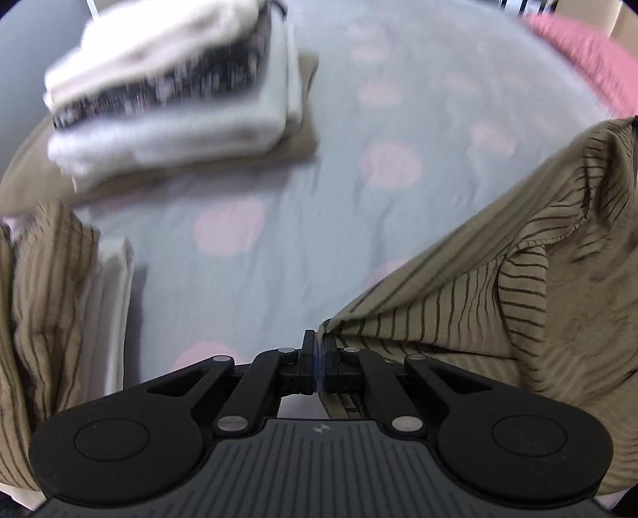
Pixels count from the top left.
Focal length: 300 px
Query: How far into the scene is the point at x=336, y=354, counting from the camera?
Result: 4.3in
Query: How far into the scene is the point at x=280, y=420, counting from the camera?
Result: 2.4in
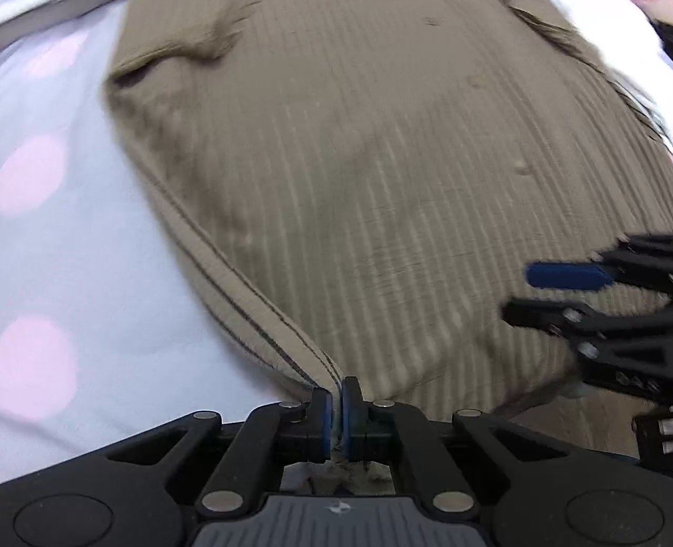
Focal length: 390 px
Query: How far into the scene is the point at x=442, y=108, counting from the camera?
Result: 12.5in
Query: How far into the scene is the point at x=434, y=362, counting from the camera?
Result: 9.6in
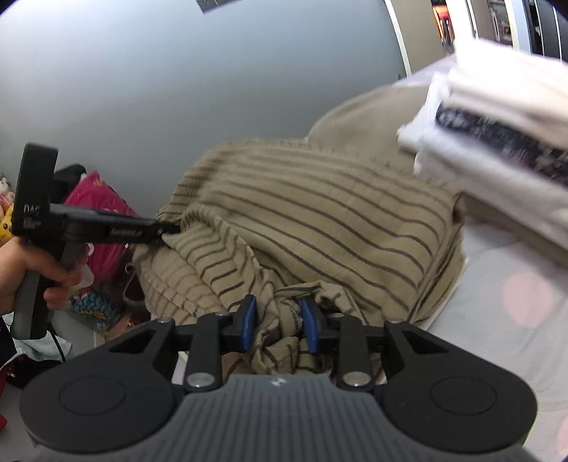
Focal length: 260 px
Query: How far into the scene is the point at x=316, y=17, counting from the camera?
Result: 42.7in
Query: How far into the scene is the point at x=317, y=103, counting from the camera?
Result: 53.7in
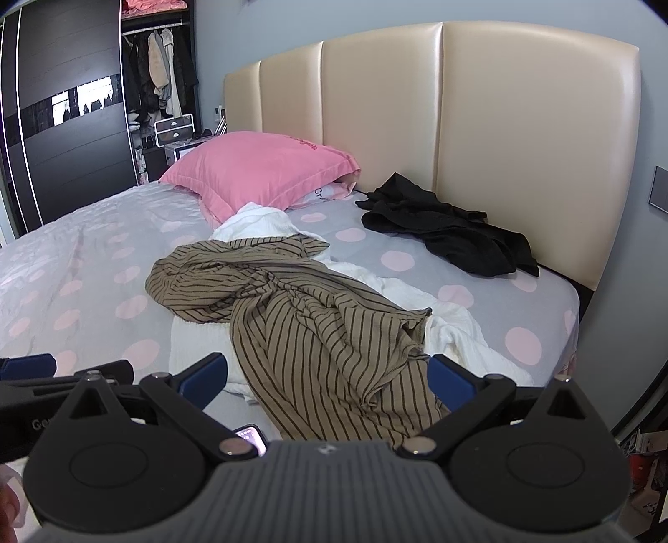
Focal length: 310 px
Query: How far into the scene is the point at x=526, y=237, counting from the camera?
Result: 23.1in
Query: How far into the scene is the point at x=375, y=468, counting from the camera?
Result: 1.9in
